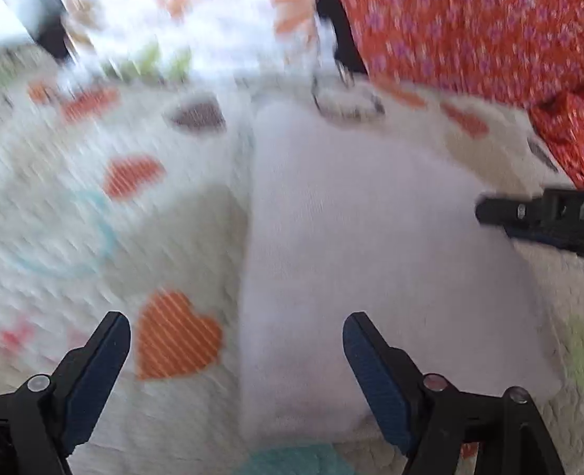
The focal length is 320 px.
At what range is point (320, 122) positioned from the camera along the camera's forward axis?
25.7 cm

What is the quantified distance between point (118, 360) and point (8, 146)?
359mm

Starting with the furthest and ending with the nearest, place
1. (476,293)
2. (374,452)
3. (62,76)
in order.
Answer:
(62,76) > (476,293) > (374,452)

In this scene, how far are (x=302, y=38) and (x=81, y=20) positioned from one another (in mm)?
336

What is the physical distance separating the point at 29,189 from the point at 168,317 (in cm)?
20.9

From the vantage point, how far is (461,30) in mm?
439

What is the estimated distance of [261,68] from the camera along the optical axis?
404mm

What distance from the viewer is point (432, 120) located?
0.403 metres

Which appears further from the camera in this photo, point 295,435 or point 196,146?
point 196,146

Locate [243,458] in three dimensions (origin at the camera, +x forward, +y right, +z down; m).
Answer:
(0.134, -0.019, 0.112)

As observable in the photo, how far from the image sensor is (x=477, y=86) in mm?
519

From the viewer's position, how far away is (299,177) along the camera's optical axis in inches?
8.16

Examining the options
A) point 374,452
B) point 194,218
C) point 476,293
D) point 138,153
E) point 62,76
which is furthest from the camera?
point 62,76

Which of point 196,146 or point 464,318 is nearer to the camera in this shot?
point 464,318

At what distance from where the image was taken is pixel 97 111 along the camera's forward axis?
32.9cm

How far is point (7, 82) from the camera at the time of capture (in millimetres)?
372

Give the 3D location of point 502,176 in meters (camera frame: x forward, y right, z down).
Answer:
(0.351, 0.278, -0.074)

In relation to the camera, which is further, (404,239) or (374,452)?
(404,239)

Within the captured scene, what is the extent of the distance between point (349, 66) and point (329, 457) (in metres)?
0.550

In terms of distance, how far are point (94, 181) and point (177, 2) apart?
0.909 feet

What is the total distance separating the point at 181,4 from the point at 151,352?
0.417 m

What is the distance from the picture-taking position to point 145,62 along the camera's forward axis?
36.4 centimetres

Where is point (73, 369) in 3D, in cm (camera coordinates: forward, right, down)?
(6.5, -5.5, 3.6)
